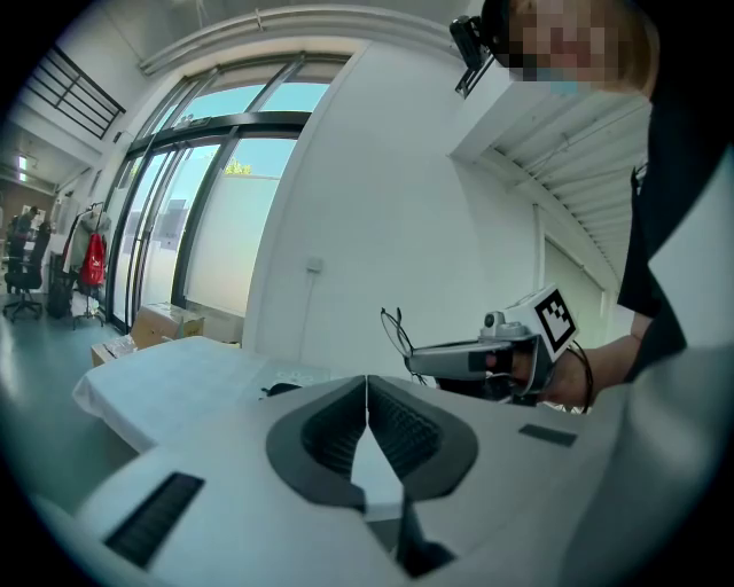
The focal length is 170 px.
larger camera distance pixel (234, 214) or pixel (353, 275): Pixel (234, 214)
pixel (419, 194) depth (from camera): 108.9 cm
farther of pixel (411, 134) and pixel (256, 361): Pixel (411, 134)
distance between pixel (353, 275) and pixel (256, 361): 69.1 cm
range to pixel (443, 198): 111.1 cm
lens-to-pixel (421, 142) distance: 109.5 cm
